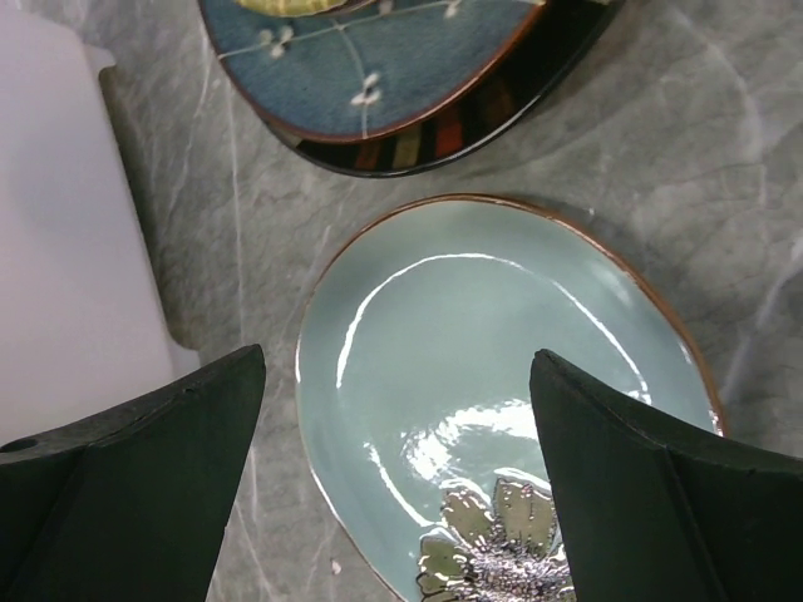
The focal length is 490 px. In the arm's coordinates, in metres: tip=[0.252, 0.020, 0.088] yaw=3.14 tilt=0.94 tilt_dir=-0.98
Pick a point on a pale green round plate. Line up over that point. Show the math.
Pale green round plate: pixel (433, 310)
Spot straight below the gripper: (513, 321)
Gap right in the picture: about -0.038 m
Gap up in the picture: about 0.002 m
Picture right, in the arm's axes = (cos(yaw), sin(yaw)) = (cos(3.14), sin(3.14)) = (-1.000, 0.002)
Picture up, in the arm's axes = (-sin(yaw), cos(yaw)) = (-0.002, -1.000)
Move = gap right * picture right + gap up * picture up = -0.038 * (-1.000, 0.002) + 0.002 * (-0.002, -1.000) = (0.038, -0.002) m
Target = tip + move = (0.252, 0.020) + (0.038, -0.002) = (0.290, 0.018) m
Length of the move = sqrt(0.038^2 + (-0.002)^2) = 0.038 m
Lined up before moving (within 0.02 m)? 0.038 >= 0.02, so no
